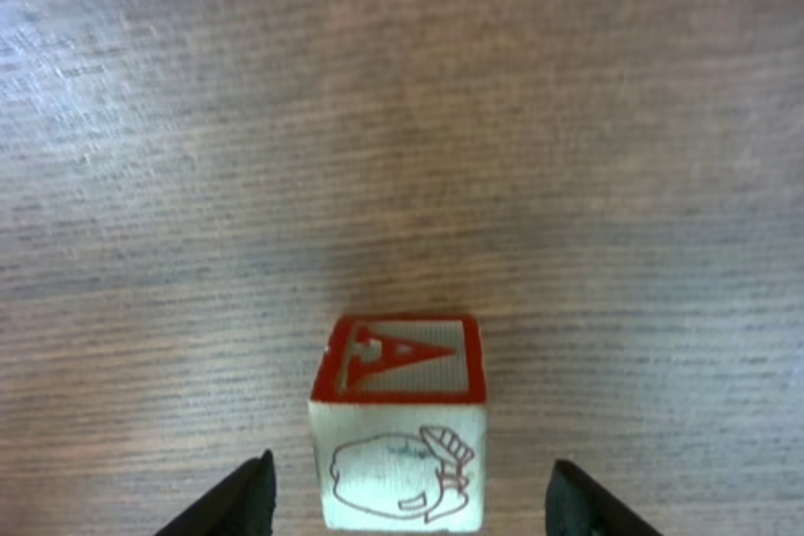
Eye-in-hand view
What's the real length of the cube at (395, 406), longest dimension?
Answer: 1.5 in or so.
How wide is the cube at (395, 406), for grasping purposes?
Answer: Best guess: 1.1 in.
Distance of the cube at (395, 406) from the lens?
Answer: The cube at (395, 406) sits about 3.2 in away.
